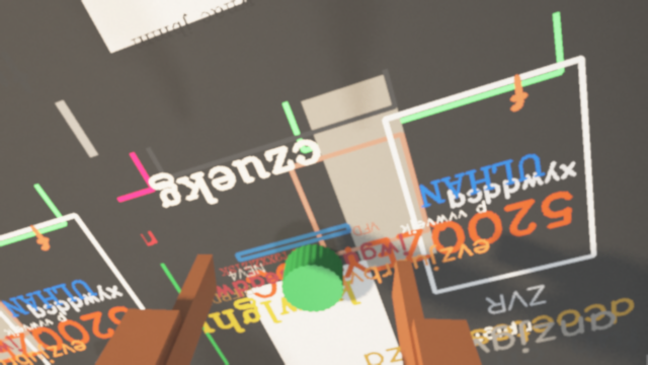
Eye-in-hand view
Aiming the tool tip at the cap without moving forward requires 0 cm to the right and 3 cm down.
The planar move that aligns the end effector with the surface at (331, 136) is 1 cm to the right and 3 cm up.
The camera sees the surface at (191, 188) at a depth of 20 cm.
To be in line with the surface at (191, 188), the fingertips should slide 6 cm to the left.
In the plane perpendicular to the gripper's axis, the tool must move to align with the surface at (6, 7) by 12 cm to the left and 9 cm up.
